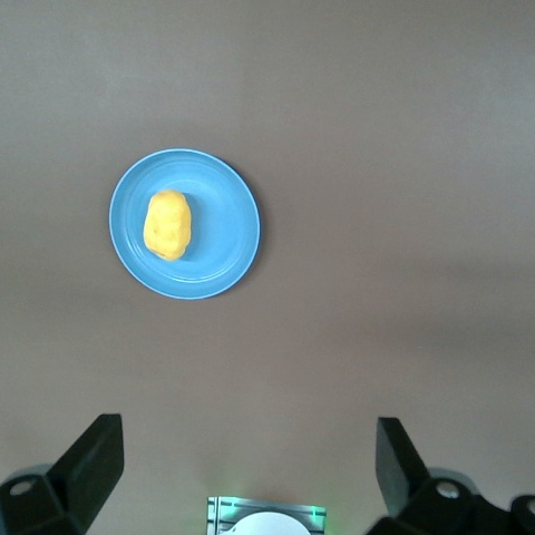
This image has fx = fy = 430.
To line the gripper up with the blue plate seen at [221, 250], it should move 6.8cm to the left and 3.6cm up.
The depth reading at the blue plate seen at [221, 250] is 58.6cm.
